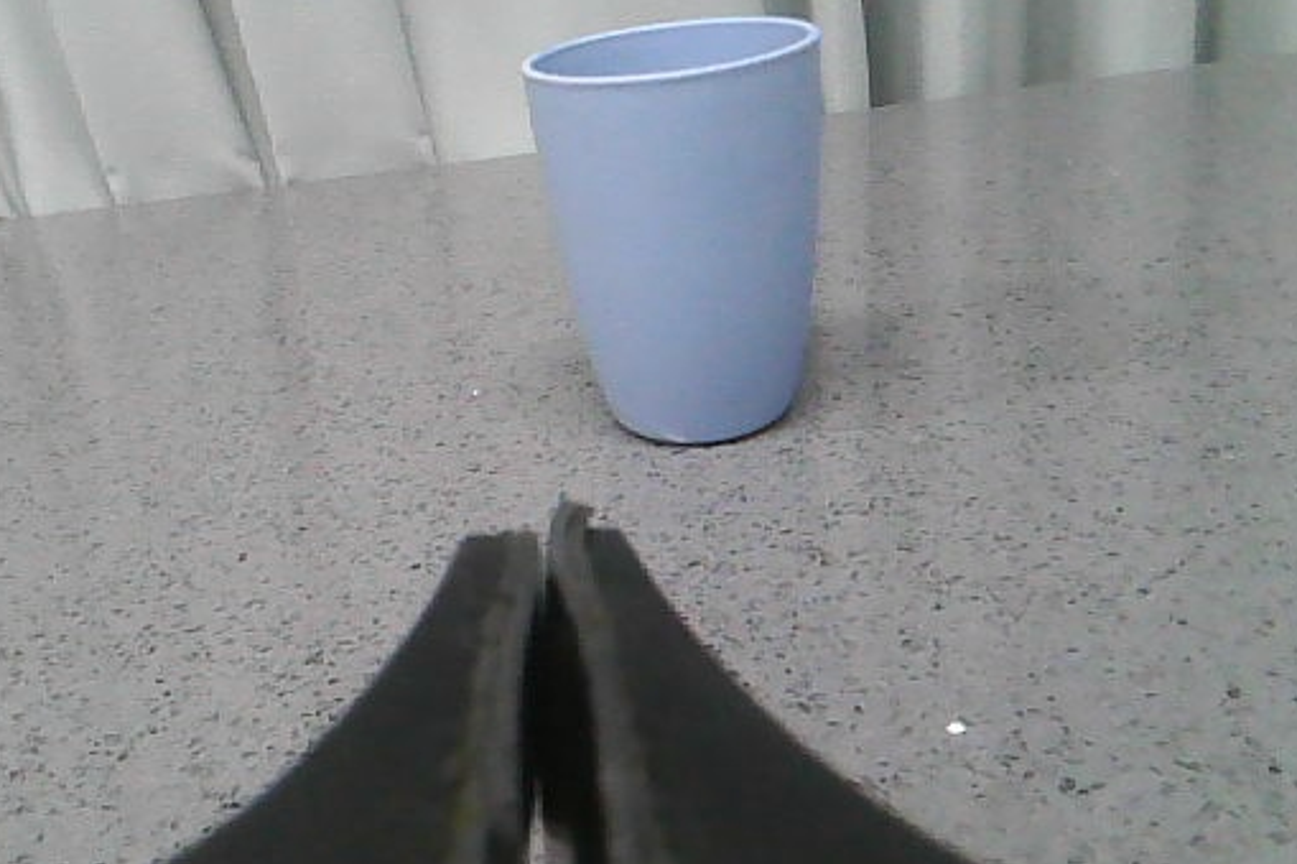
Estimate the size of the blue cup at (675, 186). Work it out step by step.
Actual size ≈ 12.1 cm
Edges: (670, 23), (685, 441)
Size in the image = √((685 - 670)² + (441 - 23)²) = 418 px
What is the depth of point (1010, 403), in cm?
34.2
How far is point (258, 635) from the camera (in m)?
0.287
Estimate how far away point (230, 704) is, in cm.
26.5
